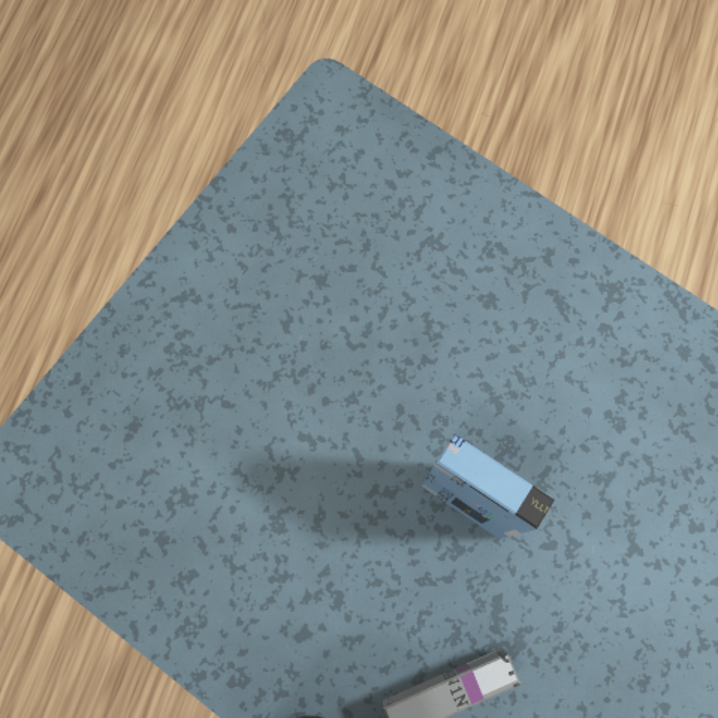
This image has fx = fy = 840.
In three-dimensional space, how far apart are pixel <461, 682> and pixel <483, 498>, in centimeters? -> Approx. 9 centimeters.
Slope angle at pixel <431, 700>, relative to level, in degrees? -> Approx. 0°.
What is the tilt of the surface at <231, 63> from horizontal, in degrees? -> Approx. 0°.
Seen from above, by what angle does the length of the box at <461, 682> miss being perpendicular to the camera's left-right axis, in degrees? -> Approx. 71°.
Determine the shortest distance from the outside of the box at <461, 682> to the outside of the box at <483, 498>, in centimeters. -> Approx. 4 centimeters.
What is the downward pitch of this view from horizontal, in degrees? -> Approx. 76°.
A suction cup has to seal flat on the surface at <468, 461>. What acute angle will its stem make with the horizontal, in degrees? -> Approx. 90°.
